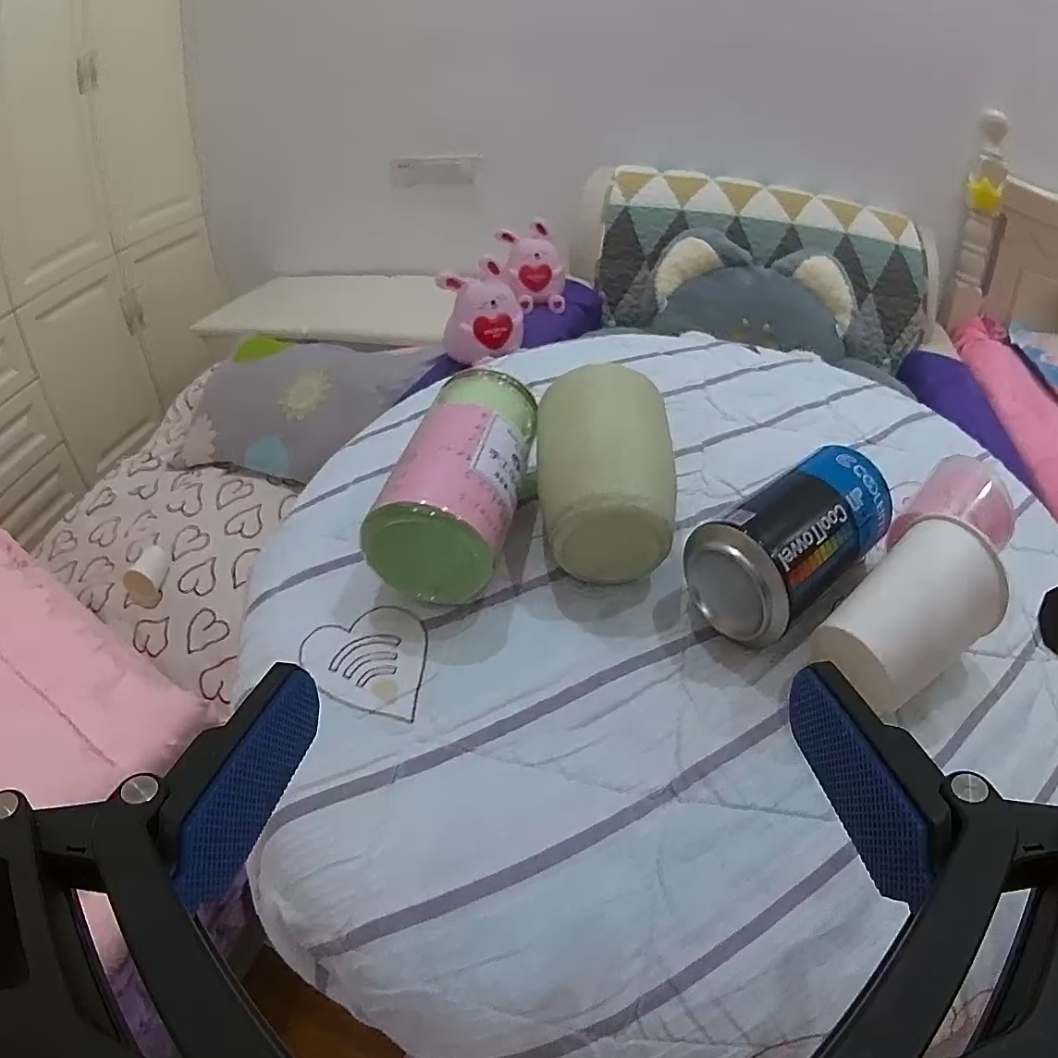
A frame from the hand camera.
Which side of the pale green cup near 606,456, right or left in the image, would need padding to protect it from a sideways knock against the pink plastic cup near 965,489?
right
Suppose a calibration error shifted a marker from the pale green cup near 606,456 to the white cup near 940,589. In which direction is the shift, right or left?
right
